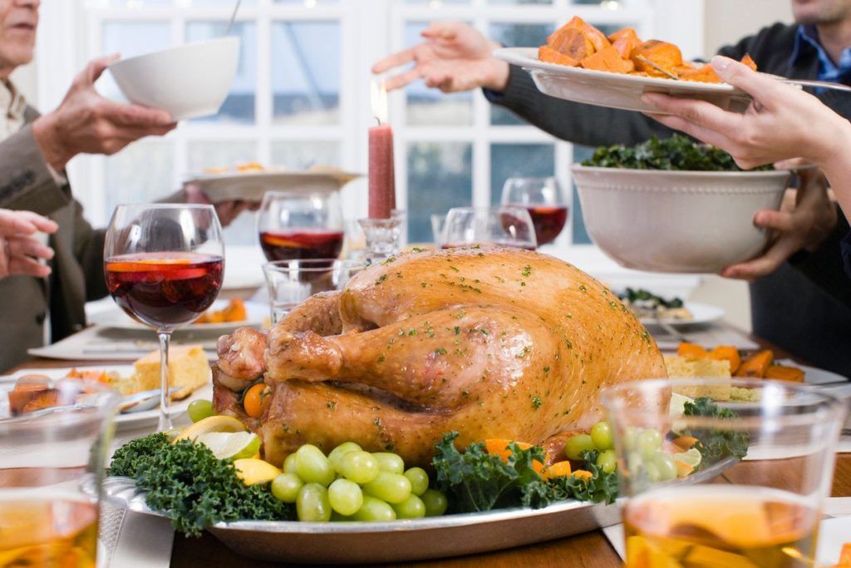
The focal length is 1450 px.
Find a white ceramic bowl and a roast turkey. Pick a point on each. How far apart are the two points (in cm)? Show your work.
White ceramic bowl: at (676, 214), depth ≈ 158.7 cm
Roast turkey: at (438, 355), depth ≈ 117.0 cm
Difference across the image ≈ 29.7 cm
Depth difference = 158.7 - 117.0 = 41.7 cm
Straight-line distance = √(difference across the image² + depth difference²) = √(29.7² + 41.7²) = 51.2 cm
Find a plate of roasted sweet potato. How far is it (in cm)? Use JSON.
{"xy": [618, 70], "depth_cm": 144.5}
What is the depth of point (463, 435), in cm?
115.9
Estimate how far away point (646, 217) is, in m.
1.602
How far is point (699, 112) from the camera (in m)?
1.501
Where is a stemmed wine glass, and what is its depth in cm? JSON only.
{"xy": [164, 270], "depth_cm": 138.9}
